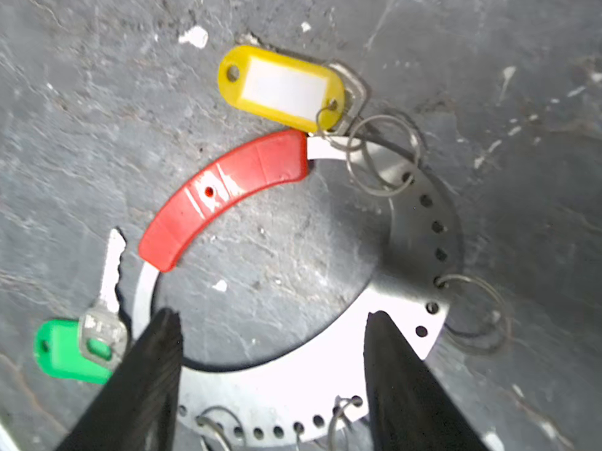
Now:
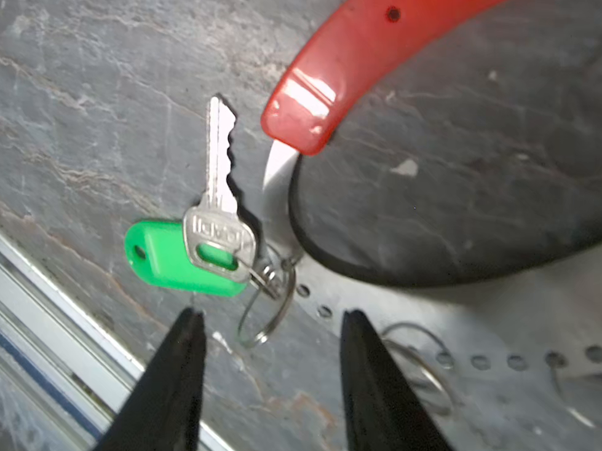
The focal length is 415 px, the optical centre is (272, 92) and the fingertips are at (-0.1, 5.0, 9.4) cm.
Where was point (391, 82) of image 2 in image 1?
[211, 230]
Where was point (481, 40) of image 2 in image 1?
[256, 210]
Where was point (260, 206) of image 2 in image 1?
[133, 309]
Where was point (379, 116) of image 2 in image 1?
[207, 250]
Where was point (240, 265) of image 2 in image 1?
[114, 356]
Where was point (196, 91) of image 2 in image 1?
[104, 223]
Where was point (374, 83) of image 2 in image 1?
[202, 230]
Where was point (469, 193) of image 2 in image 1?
[253, 305]
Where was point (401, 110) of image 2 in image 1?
[218, 248]
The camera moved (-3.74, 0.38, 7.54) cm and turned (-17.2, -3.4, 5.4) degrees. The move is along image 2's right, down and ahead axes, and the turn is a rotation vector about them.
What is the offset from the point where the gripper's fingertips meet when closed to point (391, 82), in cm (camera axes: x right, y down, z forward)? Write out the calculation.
In image 1: (211, 230)
Lens distortion: small
With the camera's turn undone = (211, 230) rotated by (17.2, 3.4, -5.4) degrees = (245, 104)
Shift in x = 245 − 391 = -146 px
Pixels from centre = 245 − 272 = -27 px
Depth = (focal length × move right − pixels from centre × move ahead) / shift = (415 × (-3.74) − (-27) × 7.54) / (-146) = (-1552.1 − (-203.58)) / (-146) = -1348.52 / (-146) = 9.2 cm
Right of the camera = (x − centre x) × depth / focal length = (391 − 272) × 9.2 / 415 = 2.6 cm
Down from the camera = (y − centre y) × depth / focal length = (82 − 92) × 9.2 / 415 = -0.2 cm
From the fingertips = (right, down, depth) − fingertips = (2.6, -0.2, 9.2) − (-0.1, 5.0, 9.4) = (2.7, -5.2, -0.2) cm
Between the fingers? no
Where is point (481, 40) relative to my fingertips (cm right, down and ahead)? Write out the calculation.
In image 1: (256, 210)
Lens distortion: small
With the camera's turn undone = (256, 210) rotated by (17.2, 3.4, -5.4) degrees = (286, 82)
Shift in x = 286 − 481 = -195 px
Pixels from centre = 286 − 272 = 14 px
Depth = (focal length × move right − pixels from centre × move ahead) / shift = (415 × (-3.74) − 14 × 7.54) / (-195) = (-1552.1 − 105.56) / (-195) = -1657.66 / (-195) = 8.5 cm
Right of the camera = (x − centre x) × depth / focal length = (481 − 272) × 8.5 / 415 = 4.3 cm
Down from the camera = (y − centre y) × depth / focal length = (40 − 92) × 8.5 / 415 = -1.1 cm
From the fingertips = (right, down, depth) − fingertips = (4.3, -1.1, 8.5) − (-0.1, 5.0, 9.4) = (4.4, -6.1, -0.9) cm
Between the fingers? no
